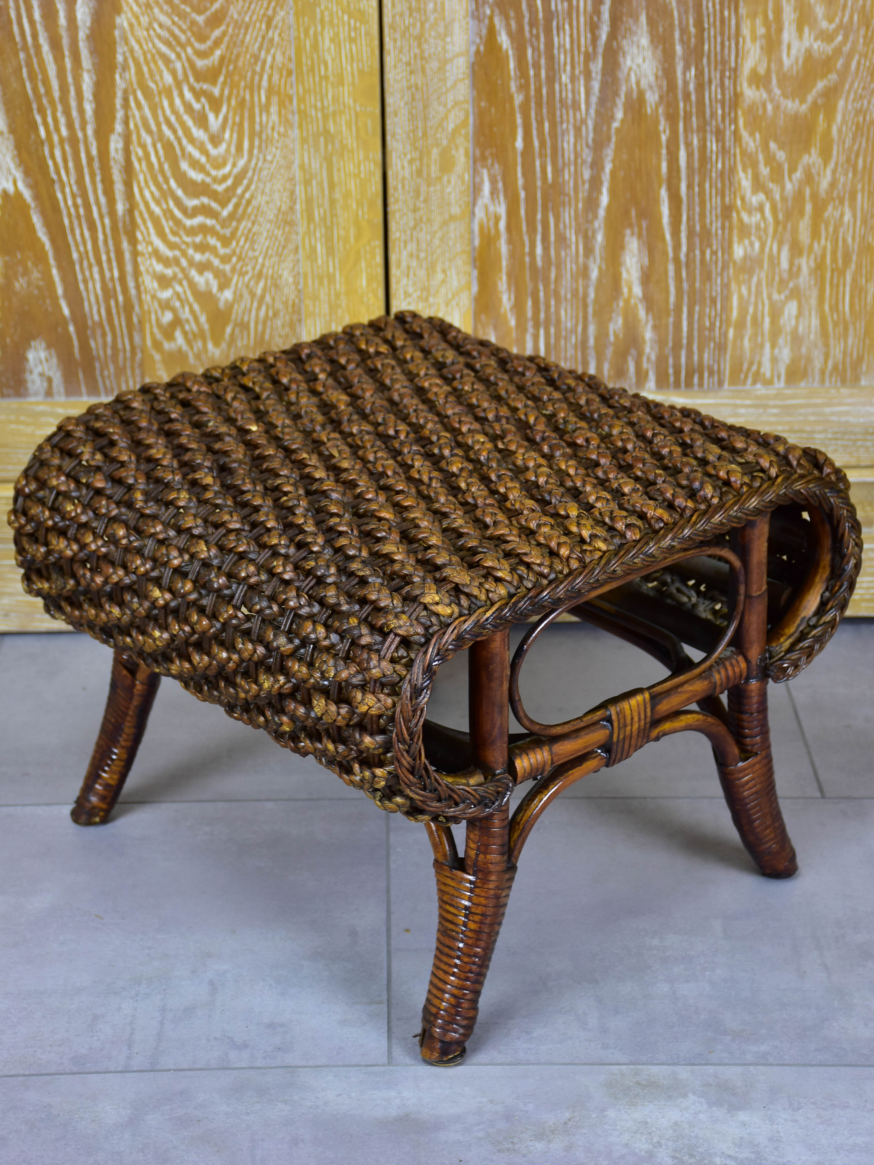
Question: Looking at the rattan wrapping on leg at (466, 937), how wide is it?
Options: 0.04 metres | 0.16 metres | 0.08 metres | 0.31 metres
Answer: 0.04 metres

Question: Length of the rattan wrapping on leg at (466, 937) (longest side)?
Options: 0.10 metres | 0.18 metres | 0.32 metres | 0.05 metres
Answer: 0.18 metres

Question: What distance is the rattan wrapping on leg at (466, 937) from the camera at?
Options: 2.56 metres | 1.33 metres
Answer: 1.33 metres

